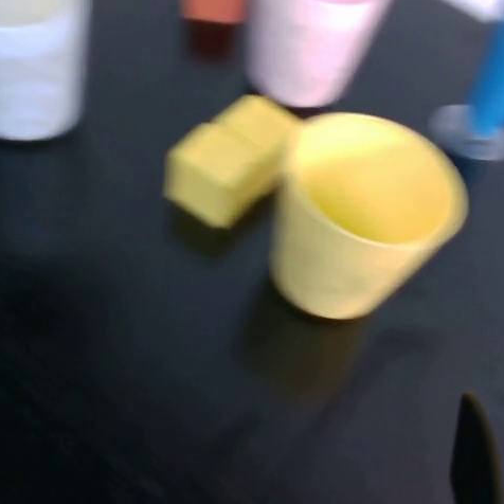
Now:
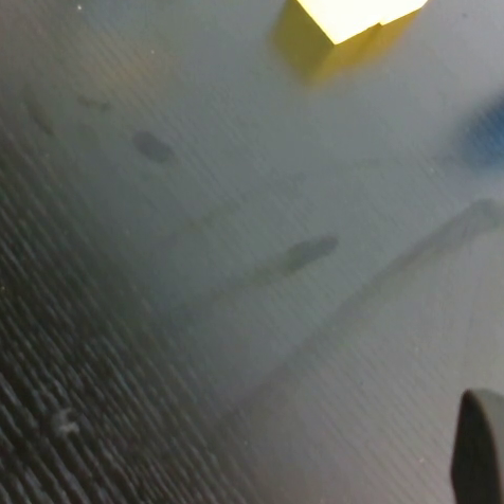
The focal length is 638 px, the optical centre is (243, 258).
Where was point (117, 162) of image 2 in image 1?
[64, 411]
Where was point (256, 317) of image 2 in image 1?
out of view
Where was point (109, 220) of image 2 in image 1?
[65, 469]
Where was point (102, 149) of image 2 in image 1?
[49, 404]
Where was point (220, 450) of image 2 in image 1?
out of view
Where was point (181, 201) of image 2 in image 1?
[126, 428]
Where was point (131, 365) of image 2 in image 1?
out of view
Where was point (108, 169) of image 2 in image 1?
[57, 421]
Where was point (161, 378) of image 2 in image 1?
out of view
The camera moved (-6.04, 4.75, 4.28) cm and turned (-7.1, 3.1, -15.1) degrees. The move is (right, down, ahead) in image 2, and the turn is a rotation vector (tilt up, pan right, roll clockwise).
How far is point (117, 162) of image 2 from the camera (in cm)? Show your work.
Match in image 1: (64, 411)
Lens distortion: small
With the camera's turn undone = (64, 411) rotated by (7.1, -3.1, 15.1) degrees = (6, 276)
Shift in y = 276 − 162 = 114 px
Pixels from centre = 276 − 258 = 18 px
Depth = (focal length × move down − pixels from centre × move ahead) ÷ shift = (638 × 4.75 − 18 × 4.28) ÷ 114 = (3030.5 − 77.04) ÷ 114 = 2953.46 ÷ 114 = 25.9 cm
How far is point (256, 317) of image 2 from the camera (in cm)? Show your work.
Match in image 1: out of view, so can't triangulate
Estimated depth ≈ 25.7 cm
